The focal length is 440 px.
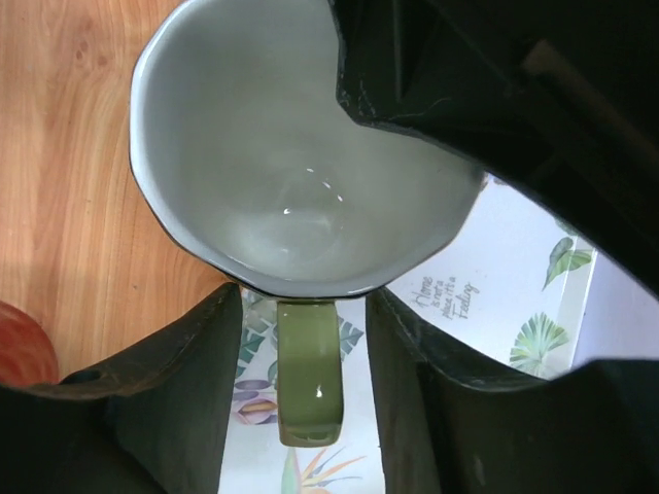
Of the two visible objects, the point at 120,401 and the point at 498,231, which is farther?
the point at 498,231

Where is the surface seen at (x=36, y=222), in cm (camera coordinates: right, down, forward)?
(-15.1, -1.2, 21.7)

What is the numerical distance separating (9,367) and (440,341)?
16.3 centimetres

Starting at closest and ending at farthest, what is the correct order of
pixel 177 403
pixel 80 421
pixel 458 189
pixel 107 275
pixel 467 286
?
pixel 80 421, pixel 177 403, pixel 458 189, pixel 107 275, pixel 467 286

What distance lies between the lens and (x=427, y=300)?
13.04 inches

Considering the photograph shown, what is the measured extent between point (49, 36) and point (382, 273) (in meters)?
0.22

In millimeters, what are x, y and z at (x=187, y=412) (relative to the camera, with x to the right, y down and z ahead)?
(-28, 32, 85)

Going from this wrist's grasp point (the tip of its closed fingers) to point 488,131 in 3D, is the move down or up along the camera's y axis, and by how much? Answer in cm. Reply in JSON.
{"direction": "up", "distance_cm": 4.1}

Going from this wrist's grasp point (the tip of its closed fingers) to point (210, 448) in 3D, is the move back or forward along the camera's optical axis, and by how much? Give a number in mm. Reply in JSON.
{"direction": "back", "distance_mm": 44}

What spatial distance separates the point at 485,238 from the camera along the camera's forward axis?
1.162 ft

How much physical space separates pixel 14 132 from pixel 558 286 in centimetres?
41.8

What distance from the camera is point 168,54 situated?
0.10m

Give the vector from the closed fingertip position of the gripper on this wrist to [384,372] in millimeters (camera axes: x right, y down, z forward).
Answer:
(28, 14, -39)

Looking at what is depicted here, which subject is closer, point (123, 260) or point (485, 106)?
point (485, 106)

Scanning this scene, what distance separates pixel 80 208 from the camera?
0.23m

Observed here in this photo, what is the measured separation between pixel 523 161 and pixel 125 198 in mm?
214

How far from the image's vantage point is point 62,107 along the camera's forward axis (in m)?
0.22

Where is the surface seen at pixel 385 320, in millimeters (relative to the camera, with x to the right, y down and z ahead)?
(14, 18, 110)

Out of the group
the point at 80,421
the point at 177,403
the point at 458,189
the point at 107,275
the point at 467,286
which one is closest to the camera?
the point at 80,421

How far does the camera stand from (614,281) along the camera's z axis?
1.413ft

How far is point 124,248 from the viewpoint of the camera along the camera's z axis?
0.24 meters

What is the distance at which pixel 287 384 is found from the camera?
10.5 cm

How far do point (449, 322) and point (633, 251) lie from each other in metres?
0.29

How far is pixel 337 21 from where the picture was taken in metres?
0.11

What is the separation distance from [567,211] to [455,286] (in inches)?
10.94

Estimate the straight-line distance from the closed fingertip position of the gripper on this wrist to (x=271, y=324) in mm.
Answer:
133

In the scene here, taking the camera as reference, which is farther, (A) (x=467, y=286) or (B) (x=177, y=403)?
(A) (x=467, y=286)
